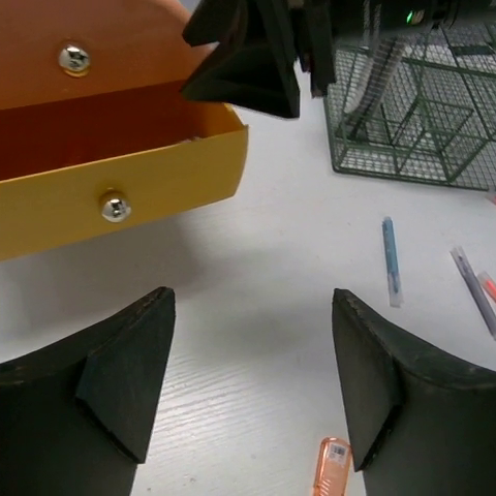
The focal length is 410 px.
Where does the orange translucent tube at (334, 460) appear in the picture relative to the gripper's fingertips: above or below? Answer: Below.
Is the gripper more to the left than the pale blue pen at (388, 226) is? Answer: Yes.
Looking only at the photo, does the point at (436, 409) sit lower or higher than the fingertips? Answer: Lower.
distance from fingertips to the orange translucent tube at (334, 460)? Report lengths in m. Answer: 0.273 meters.
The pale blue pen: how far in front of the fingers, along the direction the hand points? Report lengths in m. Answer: 0.265 meters.
